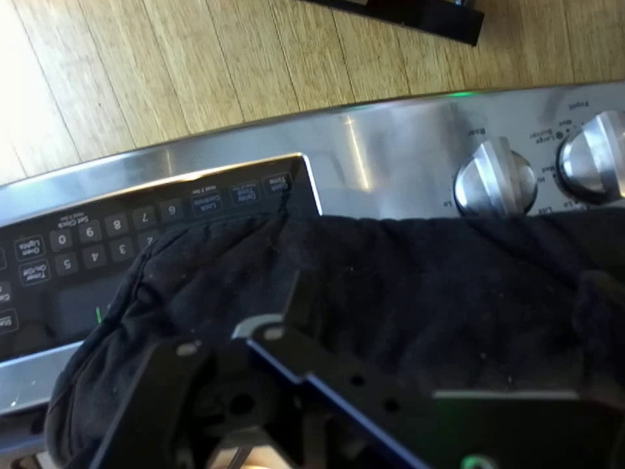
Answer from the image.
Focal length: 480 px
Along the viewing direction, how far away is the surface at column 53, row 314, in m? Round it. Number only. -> 0.33
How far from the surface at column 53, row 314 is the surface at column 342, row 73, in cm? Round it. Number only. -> 92
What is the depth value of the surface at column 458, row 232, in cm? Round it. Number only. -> 25
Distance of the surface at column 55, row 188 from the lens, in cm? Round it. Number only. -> 34
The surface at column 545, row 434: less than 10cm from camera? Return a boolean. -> true
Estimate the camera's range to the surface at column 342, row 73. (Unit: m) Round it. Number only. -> 1.11
